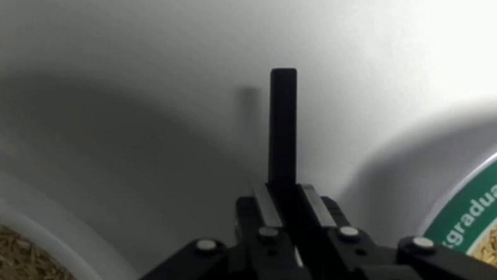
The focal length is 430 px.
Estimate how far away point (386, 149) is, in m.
0.195
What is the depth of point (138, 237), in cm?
21.0
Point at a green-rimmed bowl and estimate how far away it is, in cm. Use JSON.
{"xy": [494, 194], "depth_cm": 14.6}
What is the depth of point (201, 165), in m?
0.202
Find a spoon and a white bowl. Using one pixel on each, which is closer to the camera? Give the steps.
Spoon: at (283, 128), depth ≈ 16.6 cm
White bowl: at (12, 204), depth ≈ 19.2 cm
Compare the depths: 16.6 < 19.2
Closer: spoon
